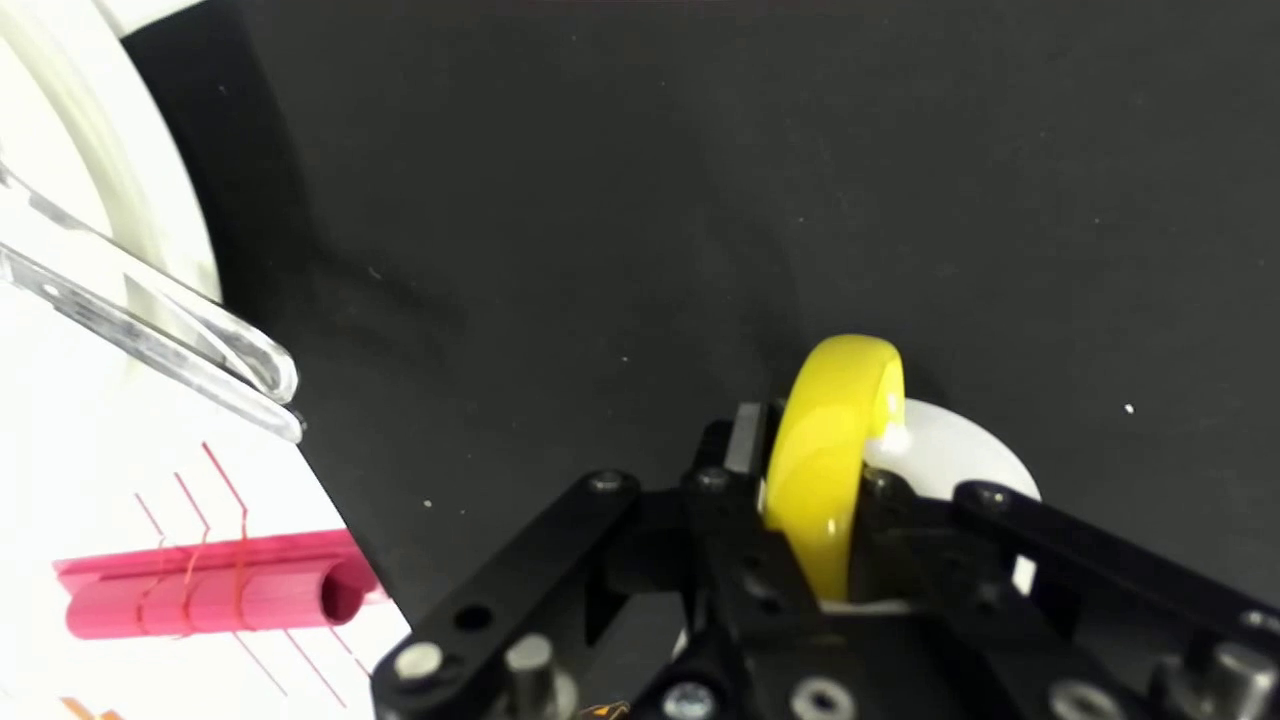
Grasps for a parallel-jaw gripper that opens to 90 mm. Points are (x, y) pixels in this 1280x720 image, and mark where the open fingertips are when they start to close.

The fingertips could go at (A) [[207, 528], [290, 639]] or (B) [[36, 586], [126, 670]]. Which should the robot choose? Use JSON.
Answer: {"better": "A", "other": "misses"}

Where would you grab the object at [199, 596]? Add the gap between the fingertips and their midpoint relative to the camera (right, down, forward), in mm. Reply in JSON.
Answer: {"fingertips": [[158, 537], [247, 641]], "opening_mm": 64, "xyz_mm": [-192, 105, 309]}

